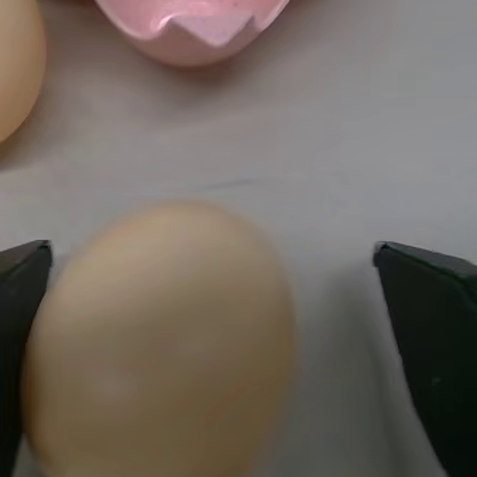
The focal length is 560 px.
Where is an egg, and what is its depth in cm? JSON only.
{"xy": [158, 364], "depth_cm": 7.1}
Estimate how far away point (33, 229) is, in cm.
10.7
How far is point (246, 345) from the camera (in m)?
0.076
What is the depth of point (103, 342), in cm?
7.3
